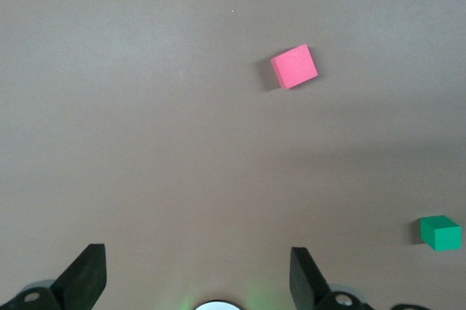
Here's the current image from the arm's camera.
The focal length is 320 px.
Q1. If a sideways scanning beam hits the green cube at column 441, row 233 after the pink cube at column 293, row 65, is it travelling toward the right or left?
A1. Right.

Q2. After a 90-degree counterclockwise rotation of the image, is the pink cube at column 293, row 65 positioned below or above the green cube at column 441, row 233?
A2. Below.

